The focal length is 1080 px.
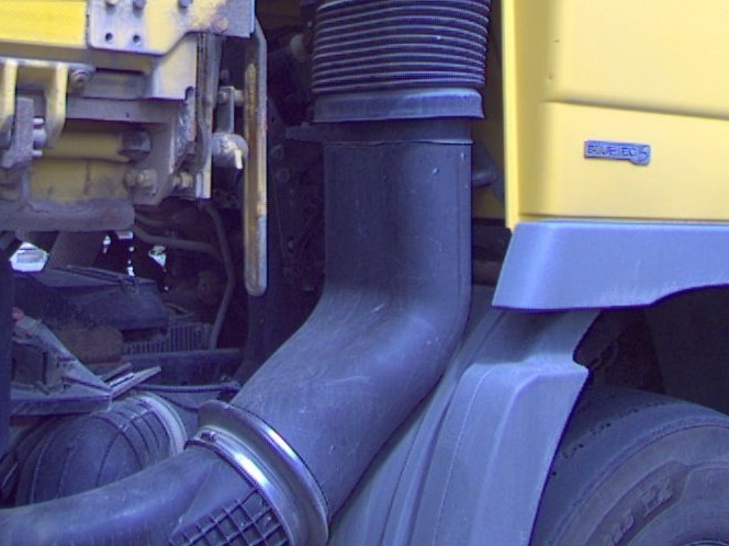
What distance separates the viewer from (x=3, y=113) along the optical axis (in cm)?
114

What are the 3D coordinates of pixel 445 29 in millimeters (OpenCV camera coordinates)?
(125, -370, 1735)

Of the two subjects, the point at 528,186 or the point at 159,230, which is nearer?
the point at 528,186

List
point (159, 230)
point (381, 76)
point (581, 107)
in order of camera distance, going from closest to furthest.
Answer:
point (581, 107)
point (381, 76)
point (159, 230)

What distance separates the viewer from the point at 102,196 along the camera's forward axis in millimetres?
2867

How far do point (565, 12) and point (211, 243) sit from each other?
111 cm

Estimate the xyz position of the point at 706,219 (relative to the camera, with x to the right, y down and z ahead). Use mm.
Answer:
(557, -93, 1974)

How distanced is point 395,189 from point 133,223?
127cm

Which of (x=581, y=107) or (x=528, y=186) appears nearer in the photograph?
(x=581, y=107)

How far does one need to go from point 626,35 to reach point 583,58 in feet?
0.23

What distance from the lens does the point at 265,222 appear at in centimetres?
209

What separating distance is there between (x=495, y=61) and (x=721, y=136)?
0.43 meters

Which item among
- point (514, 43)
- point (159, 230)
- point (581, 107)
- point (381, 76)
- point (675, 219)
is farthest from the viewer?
point (159, 230)

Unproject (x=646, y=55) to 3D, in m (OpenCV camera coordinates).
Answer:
(0.40, -0.31, 1.68)

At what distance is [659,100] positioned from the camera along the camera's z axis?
1883mm

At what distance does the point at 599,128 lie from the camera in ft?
5.84

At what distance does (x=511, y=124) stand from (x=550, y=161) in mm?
85

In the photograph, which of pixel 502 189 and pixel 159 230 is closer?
pixel 502 189

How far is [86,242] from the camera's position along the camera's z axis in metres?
3.04

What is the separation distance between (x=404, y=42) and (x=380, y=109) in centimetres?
11

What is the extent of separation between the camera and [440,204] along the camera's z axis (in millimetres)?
1920

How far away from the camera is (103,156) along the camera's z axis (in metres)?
2.68

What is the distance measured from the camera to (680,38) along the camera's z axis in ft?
5.60
